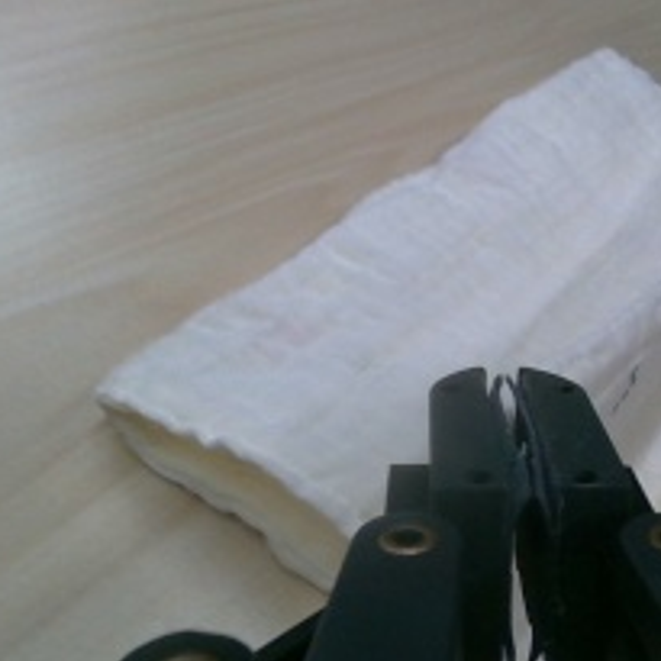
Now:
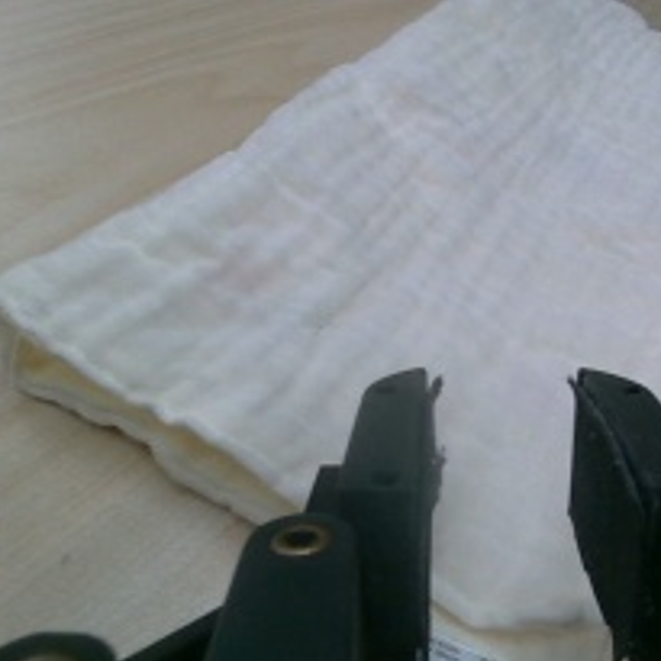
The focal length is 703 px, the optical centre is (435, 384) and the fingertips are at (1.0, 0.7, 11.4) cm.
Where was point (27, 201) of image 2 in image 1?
[165, 316]
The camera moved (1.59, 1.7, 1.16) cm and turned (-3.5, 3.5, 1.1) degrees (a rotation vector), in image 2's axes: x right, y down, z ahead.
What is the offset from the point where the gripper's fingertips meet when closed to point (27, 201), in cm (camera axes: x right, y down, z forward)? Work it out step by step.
In image 1: (165, 316)
Lens distortion: small
With the camera's turn undone = (165, 316) rotated by (3.5, -3.5, -1.1) degrees = (110, 276)
Shift in x = 110 - 27 = 83 px
Pixels from centre = 110 - 435 = -325 px
Depth = (focal length × move right - pixels from centre × move ahead) / shift = (703 × 1.59 - (-325) × 1.16) / 83 = (1117.77 - (-377)) / 83 = 1494.77 / 83 = 18.0 cm
Right of the camera = (x - centre x) × depth / focal length = (27 - 435) × 18.0 / 703 = -10.4 cm
Down from the camera = (y - centre y) × depth / focal length = (201 - 384) × 18.0 / 703 = -4.7 cm
Offset = (right, down, depth) - fingertips = (-10.4, -4.7, 18.0) - (1.0, 0.7, 11.4) = (-11.4, -5.4, 6.6) cm
Between the fingers? no
